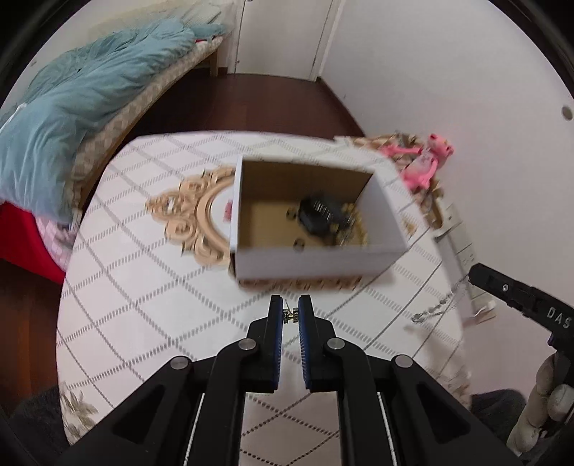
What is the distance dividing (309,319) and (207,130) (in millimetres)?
1281

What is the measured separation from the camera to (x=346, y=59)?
4.160ft

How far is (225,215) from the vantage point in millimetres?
269

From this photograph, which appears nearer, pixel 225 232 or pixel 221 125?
pixel 225 232

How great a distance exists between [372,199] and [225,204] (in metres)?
0.195

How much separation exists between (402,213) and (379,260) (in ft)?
0.563

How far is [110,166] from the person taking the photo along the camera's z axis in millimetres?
277

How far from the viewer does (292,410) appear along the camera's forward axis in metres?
0.169

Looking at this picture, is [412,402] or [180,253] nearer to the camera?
[412,402]

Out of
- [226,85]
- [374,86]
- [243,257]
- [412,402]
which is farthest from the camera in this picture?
[226,85]

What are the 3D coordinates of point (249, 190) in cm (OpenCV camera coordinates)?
(-5.0, -6.7, 27.3)

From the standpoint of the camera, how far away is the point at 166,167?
0.294m

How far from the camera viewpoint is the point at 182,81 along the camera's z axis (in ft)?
4.798

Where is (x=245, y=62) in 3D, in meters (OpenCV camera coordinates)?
(-0.424, -1.808, 1.615)

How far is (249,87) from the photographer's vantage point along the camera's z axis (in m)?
1.510

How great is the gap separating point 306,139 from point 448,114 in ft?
2.253

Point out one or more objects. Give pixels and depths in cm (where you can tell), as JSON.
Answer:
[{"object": "patterned table", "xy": [144, 287], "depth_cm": 20.1}, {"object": "white cardboard box", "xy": [316, 260], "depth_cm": 20.0}, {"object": "chain", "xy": [436, 307]}, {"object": "black pouch", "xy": [321, 213], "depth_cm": 25.4}, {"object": "small gold earring", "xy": [291, 315]}, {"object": "blue duvet", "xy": [72, 108]}]

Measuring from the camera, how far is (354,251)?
194mm
